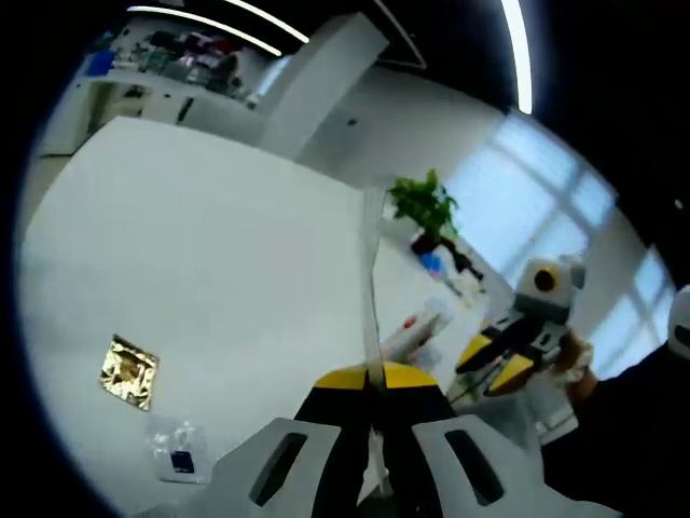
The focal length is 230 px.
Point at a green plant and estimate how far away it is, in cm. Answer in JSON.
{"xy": [425, 202], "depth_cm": 102.8}
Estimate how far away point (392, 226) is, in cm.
109.8
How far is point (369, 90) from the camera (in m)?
2.632
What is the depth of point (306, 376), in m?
0.260
